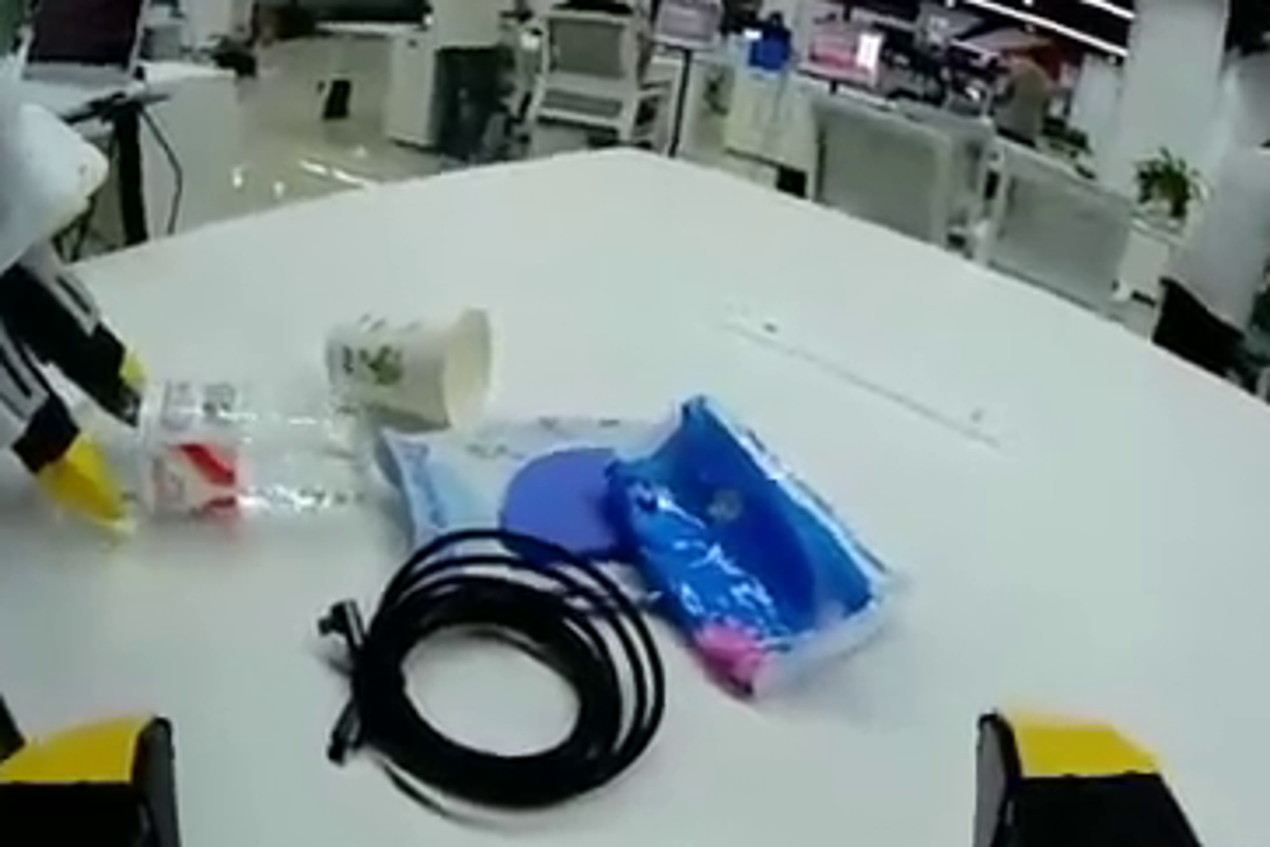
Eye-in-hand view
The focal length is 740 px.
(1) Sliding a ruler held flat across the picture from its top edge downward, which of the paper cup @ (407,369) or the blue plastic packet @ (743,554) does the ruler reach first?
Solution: the paper cup
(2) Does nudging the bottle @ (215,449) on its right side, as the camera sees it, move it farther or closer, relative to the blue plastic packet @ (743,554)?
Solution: farther
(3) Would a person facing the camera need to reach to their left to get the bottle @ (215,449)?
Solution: no
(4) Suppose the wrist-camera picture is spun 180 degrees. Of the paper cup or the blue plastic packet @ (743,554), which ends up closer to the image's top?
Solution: the blue plastic packet
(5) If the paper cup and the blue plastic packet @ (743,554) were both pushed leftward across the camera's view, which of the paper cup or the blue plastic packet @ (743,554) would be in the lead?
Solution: the paper cup
